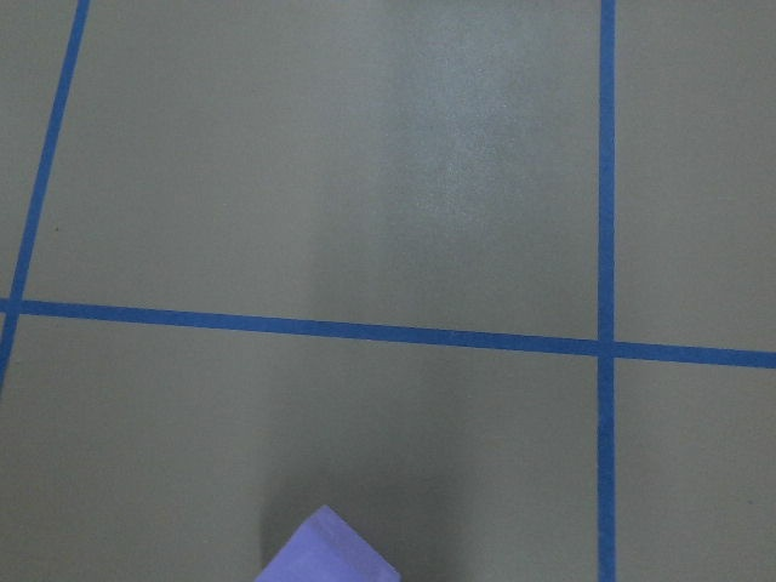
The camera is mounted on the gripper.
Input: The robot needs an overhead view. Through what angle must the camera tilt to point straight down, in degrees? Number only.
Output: 12
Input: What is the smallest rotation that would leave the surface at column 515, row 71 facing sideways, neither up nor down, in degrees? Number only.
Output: 90
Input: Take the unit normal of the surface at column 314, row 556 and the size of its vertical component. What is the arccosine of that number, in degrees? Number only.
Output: 3
